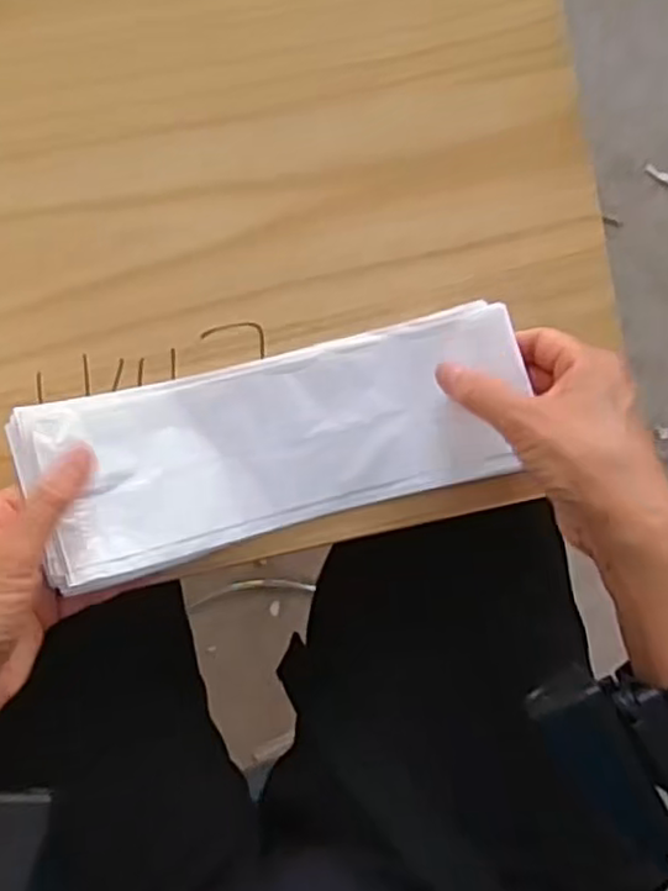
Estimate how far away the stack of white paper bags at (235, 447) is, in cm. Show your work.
Endpoints: (19, 487), (525, 371)
True span ≈ 25.6 cm
Apparent span = sqrt((525 - 19)^2 + (487 - 371)^2) = 519 px
Focal length ≈ 820 px
Distance = focal length * true span / apparent span = 820 * 25.6 / 519 = 40.4 cm
